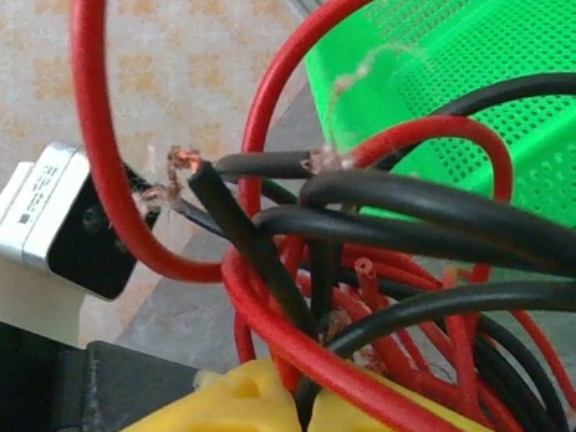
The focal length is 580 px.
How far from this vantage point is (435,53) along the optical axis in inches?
21.81

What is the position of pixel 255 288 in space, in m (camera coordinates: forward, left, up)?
(0.079, 0.004, -0.010)

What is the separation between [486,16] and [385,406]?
0.548 meters

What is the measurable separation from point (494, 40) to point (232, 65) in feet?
1.248

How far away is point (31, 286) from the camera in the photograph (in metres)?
0.180

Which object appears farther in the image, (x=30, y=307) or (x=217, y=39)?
(x=217, y=39)

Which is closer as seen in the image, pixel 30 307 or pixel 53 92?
pixel 30 307

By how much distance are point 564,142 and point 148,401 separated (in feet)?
0.678

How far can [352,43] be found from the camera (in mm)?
559

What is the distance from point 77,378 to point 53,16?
0.591m

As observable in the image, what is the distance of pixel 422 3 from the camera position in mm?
554

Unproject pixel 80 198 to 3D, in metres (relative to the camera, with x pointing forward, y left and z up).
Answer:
(0.177, 0.063, 0.006)

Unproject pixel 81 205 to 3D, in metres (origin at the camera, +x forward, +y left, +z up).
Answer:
(0.178, 0.063, 0.003)

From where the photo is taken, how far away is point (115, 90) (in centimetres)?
68.9

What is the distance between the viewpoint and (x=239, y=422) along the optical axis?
0.073 metres

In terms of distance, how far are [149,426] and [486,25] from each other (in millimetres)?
534

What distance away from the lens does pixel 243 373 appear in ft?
0.285

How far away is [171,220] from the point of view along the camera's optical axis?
73.2 centimetres

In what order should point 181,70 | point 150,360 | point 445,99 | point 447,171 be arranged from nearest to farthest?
point 150,360, point 447,171, point 445,99, point 181,70

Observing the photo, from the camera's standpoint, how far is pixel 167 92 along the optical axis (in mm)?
725

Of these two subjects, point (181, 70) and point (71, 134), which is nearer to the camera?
point (71, 134)

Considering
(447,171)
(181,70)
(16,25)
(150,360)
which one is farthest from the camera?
(181,70)
